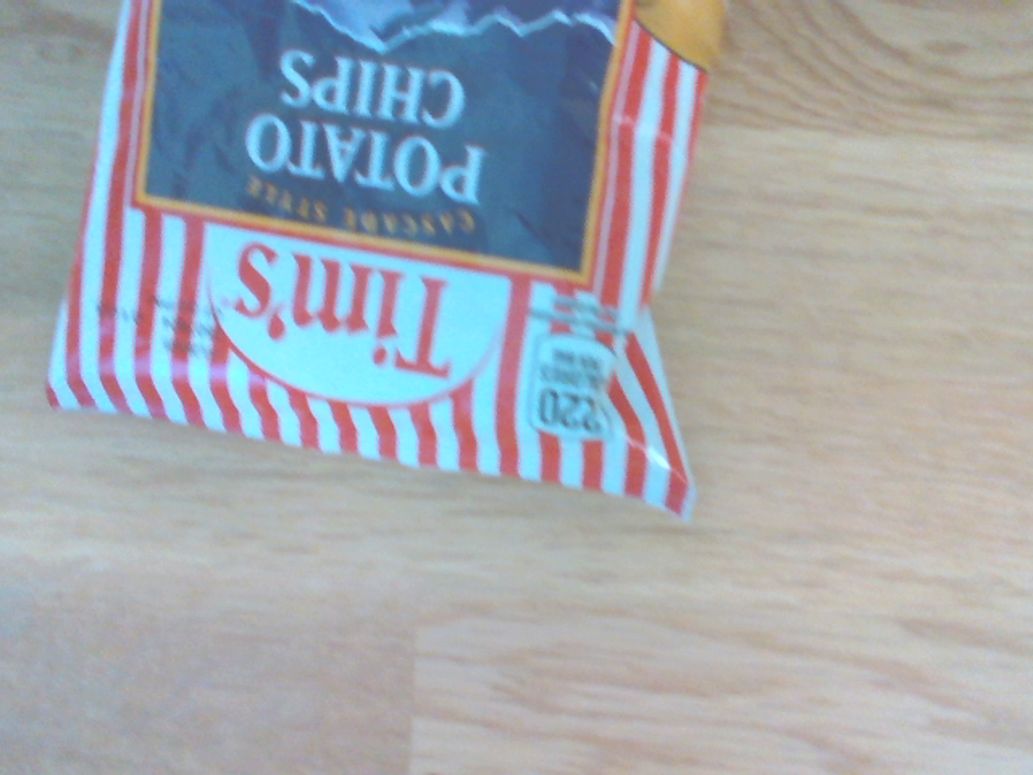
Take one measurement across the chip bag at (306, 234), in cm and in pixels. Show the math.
Real span ≈ 11.5 cm
Endpoints: (84, 221), (667, 256)
Apparent span = √((667 - 84)² + (256 - 221)²) = 584 px
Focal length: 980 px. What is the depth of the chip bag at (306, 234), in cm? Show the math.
Depth = focal length × real span / apparent span = 980 × 11.5 / 584 = 19.3 cm
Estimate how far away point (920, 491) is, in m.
0.209
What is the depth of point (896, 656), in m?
0.207
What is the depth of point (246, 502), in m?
0.211
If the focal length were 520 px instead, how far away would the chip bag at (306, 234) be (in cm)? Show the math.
Depth = focal length × real span / apparent span = 520 × 11.5 / 584 = 10.2 cm
